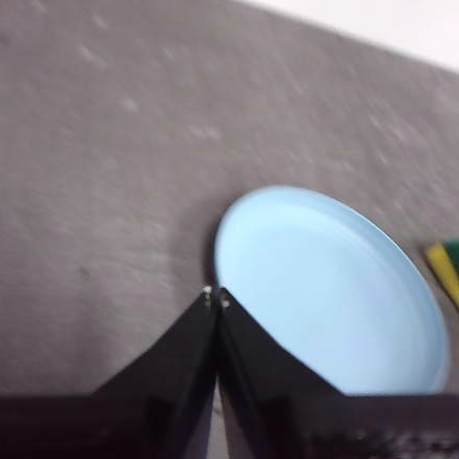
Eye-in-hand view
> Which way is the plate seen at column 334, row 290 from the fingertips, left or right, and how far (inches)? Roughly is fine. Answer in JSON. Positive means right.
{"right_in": 4}
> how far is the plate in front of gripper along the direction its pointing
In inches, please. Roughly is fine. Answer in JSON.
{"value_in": 9}
